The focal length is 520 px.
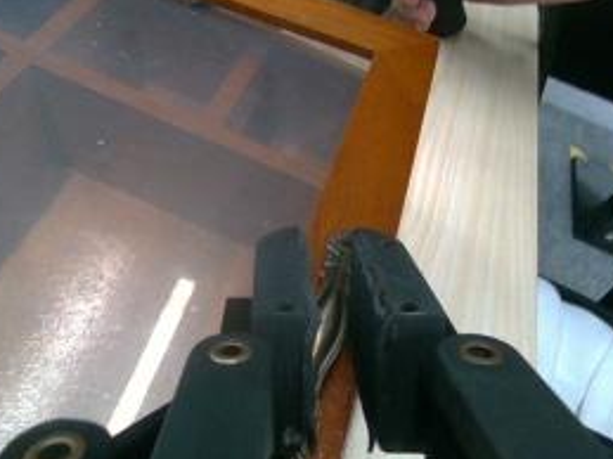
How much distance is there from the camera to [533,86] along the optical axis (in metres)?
0.357

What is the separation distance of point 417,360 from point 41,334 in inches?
5.44

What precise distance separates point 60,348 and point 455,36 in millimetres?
319

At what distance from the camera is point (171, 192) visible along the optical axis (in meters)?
0.208

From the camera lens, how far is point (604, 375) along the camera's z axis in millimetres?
327

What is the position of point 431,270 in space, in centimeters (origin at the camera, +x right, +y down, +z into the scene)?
(5.7, 1.9, 23.8)

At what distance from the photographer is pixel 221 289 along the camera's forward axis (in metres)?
0.191

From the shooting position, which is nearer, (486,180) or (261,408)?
(261,408)

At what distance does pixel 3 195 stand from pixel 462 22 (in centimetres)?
29.2

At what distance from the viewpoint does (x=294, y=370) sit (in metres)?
0.081

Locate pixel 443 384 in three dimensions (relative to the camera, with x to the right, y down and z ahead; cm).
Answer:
(1.9, 2.1, 7.0)

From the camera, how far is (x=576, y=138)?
1.628 meters

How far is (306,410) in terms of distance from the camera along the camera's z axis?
0.083 meters

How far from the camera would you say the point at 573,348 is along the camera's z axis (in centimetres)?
32.9

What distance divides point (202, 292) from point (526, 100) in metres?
0.262

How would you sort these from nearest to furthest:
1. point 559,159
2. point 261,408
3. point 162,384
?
point 261,408, point 162,384, point 559,159
